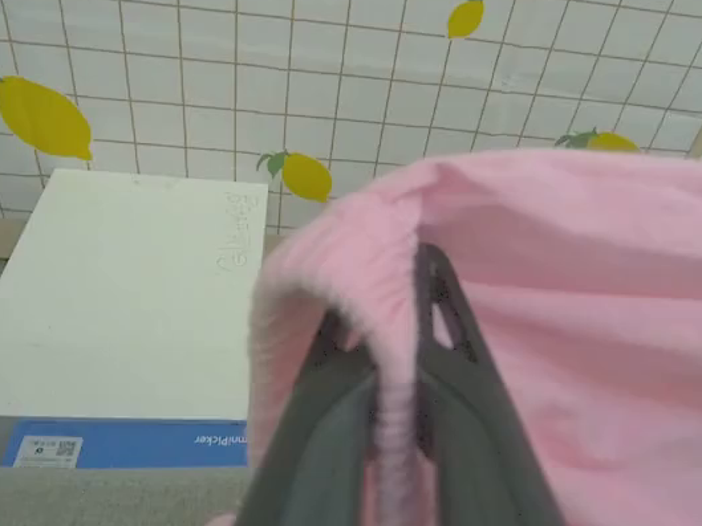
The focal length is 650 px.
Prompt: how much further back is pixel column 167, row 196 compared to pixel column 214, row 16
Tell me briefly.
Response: by 0.093 meters

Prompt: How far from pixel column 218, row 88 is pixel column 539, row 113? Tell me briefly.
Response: Close to 0.288 meters.

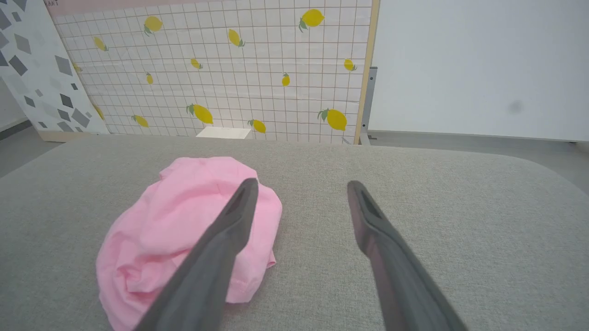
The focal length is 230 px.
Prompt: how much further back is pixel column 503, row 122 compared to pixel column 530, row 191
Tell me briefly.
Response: by 0.556 meters

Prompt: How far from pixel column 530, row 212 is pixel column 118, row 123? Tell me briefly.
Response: Close to 1.345 meters.

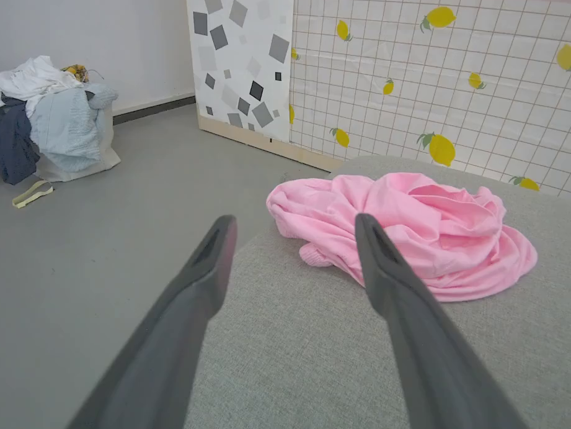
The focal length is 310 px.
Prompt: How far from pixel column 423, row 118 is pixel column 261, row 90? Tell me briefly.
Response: Close to 0.572 meters.

